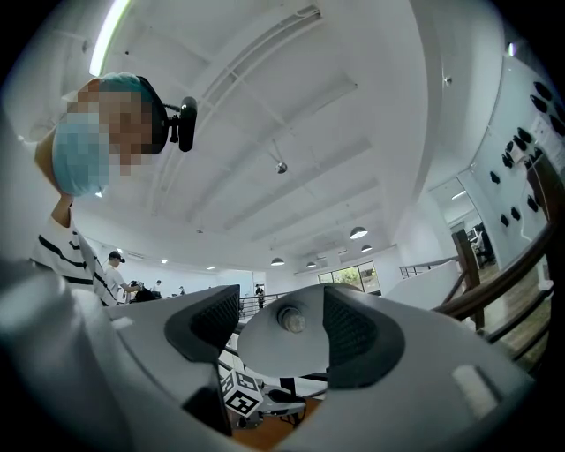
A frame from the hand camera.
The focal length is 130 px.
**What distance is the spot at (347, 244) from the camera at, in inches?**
approximately 251 in

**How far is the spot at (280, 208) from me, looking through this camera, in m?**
approximately 4.28 m

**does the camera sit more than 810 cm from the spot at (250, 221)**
no

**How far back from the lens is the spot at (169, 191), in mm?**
approximately 2921 mm

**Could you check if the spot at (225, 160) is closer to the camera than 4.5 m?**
yes

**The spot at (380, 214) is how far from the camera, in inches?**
approximately 191 in

